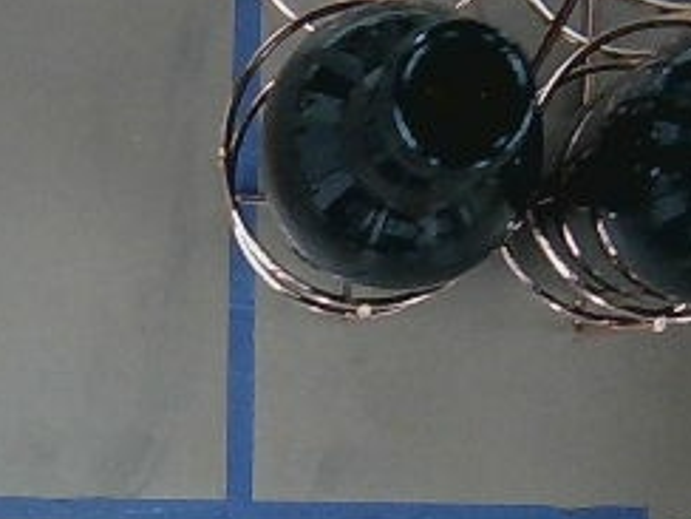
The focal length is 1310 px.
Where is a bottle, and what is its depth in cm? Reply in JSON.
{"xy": [403, 114], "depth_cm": 23.6}
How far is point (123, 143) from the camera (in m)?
0.48
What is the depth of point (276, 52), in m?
0.48
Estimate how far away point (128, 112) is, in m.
0.48
